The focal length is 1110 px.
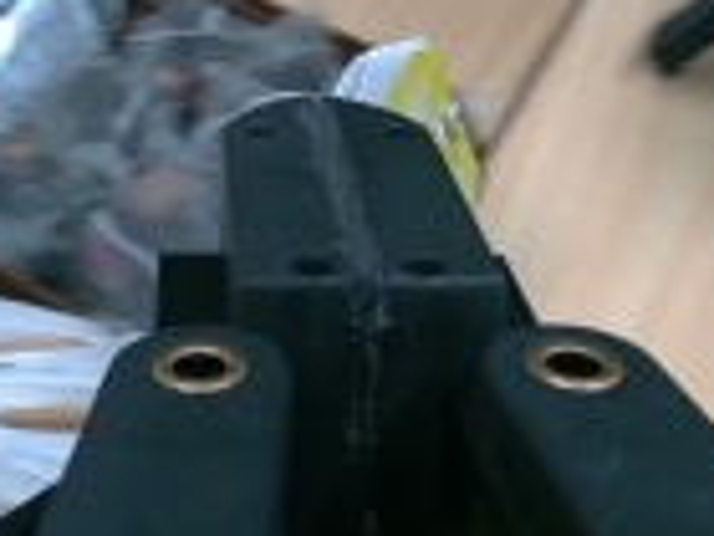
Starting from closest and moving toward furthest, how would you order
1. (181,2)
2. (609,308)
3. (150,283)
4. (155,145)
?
(150,283), (155,145), (181,2), (609,308)

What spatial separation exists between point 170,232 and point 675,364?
179 millimetres

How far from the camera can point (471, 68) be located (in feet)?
1.456

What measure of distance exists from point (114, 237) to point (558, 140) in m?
0.202

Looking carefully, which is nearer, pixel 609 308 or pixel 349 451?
pixel 349 451

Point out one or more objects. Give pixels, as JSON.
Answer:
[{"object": "packet", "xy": [420, 99]}]

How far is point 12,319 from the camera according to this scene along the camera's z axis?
274 millimetres

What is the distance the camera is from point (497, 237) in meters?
0.392

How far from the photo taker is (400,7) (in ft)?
1.509

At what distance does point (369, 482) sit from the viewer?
0.092 m

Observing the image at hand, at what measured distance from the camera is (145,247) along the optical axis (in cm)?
28.4

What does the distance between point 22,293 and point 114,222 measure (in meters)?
0.030

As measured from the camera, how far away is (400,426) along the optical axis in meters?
0.091

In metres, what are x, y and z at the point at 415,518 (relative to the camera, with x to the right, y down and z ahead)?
(0.005, 0.021, 0.093)

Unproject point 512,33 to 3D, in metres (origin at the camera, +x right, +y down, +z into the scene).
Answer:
(0.063, -0.097, 0.461)

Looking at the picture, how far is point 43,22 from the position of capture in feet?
1.086

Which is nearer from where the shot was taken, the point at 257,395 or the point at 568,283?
the point at 257,395

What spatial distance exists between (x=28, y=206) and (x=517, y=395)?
0.231 meters
